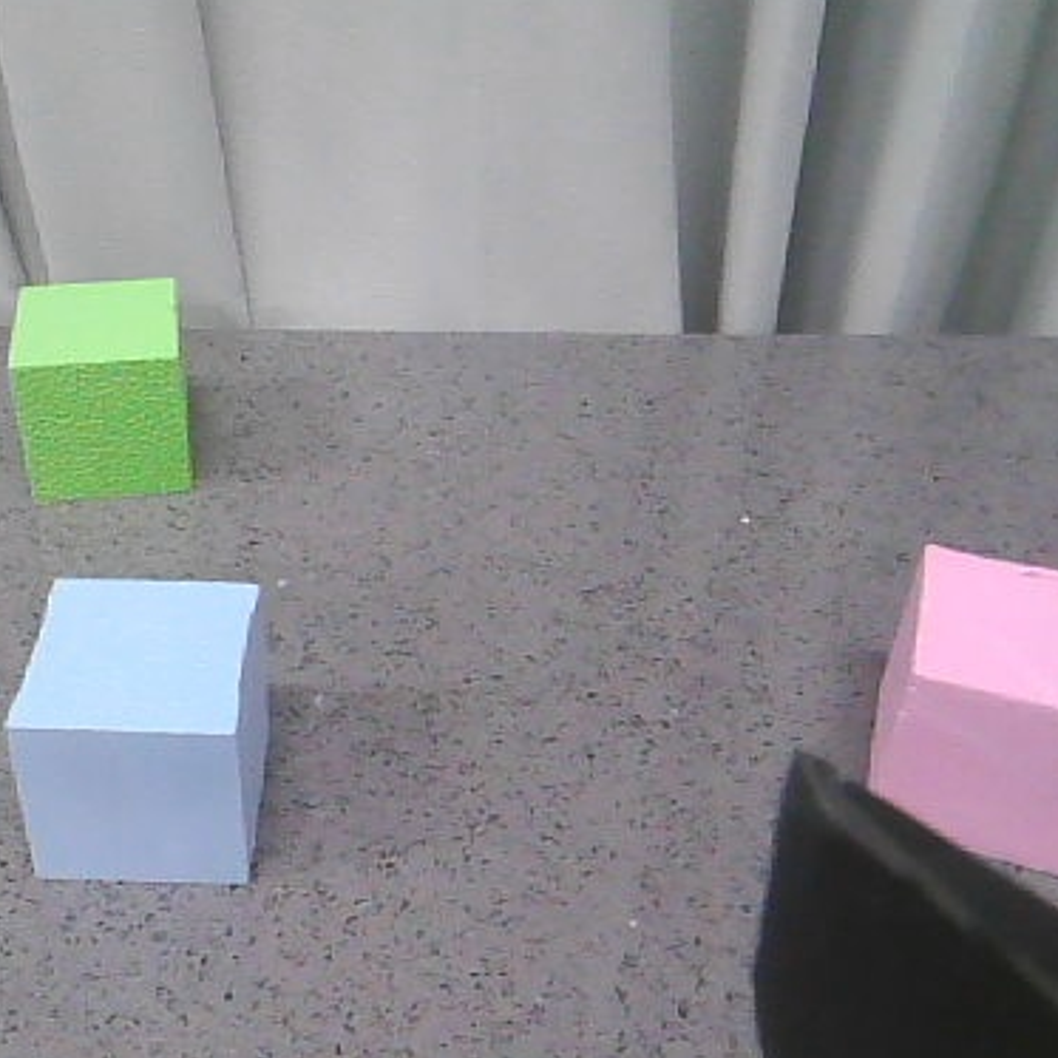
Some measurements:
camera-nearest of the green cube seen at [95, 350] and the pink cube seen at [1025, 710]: the pink cube
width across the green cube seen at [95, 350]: 0.062 metres
